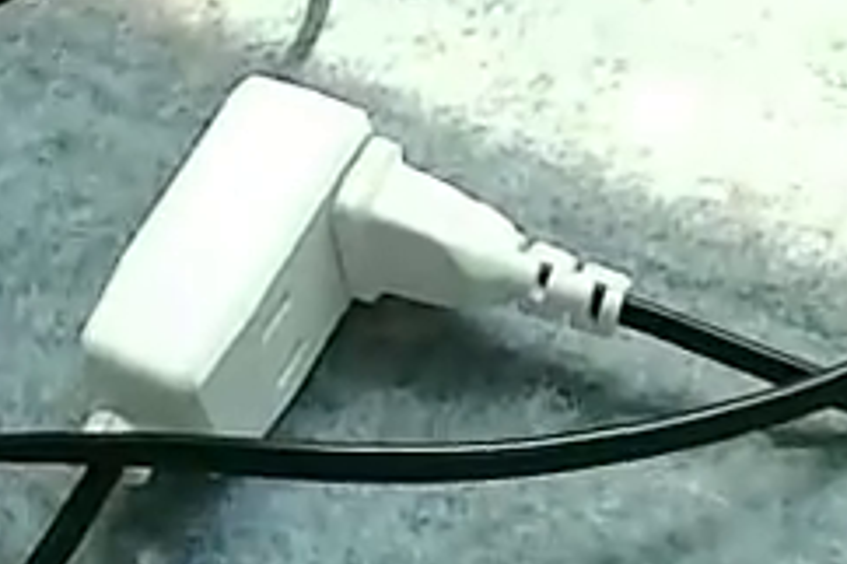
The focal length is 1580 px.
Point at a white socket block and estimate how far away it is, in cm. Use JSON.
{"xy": [222, 306], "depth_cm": 19.8}
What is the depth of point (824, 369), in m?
0.192
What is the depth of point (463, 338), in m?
0.219
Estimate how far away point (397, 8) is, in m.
0.252
